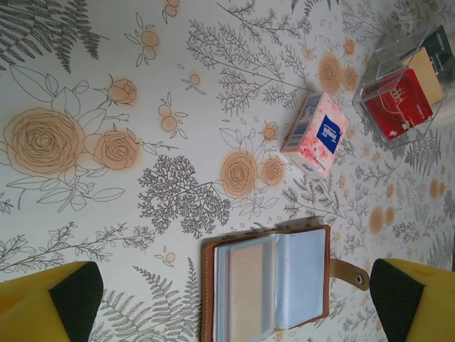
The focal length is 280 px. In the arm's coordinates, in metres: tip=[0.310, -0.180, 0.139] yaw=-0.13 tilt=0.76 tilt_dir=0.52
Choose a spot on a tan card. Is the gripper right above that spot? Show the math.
Tan card: pixel (250, 288)
Where the gripper would land: (127, 219)
Error right in the picture ≈ 0.103 m
Error up in the picture ≈ -0.074 m
Picture right, in the arm's axes = (cos(yaw), sin(yaw)) = (cos(-0.13), sin(-0.13)) = (0.992, -0.130)
Picture up, in the arm's axes = (-sin(yaw), cos(yaw)) = (0.130, 0.992)
Move = error right × picture right + error up × picture up = 0.103 × (0.992, -0.130) + (-0.074) × (0.130, 0.992) = (0.093, -0.087) m
Goal = tip + move = (0.310, -0.180) + (0.093, -0.087) = (0.403, -0.267) m
Length of the move = √(0.093² + (-0.087)²) = 0.127 m
Lined up (within 0.02 m)? 0.127 ≥ 0.02, so no
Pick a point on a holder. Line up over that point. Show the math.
Holder: pixel (298, 274)
Where the gripper would land: (127, 219)
Error right in the picture ≈ 0.163 m
Error up in the picture ≈ -0.075 m
Picture right, in the arm's axes = (cos(yaw), sin(yaw)) = (cos(-0.13), sin(-0.13)) = (0.992, -0.130)
Picture up, in the arm's axes = (-sin(yaw), cos(yaw)) = (0.130, 0.992)
Move = error right × picture right + error up × picture up = 0.163 × (0.992, -0.130) + (-0.075) × (0.130, 0.992) = (0.152, -0.096) m
Goal = tip + move = (0.310, -0.180) + (0.152, -0.096) = (0.462, -0.276) m
Length of the move = √(0.152² + (-0.096)²) = 0.180 m
Lined up already (within 0.02 m)? 0.180 ≥ 0.02, so no
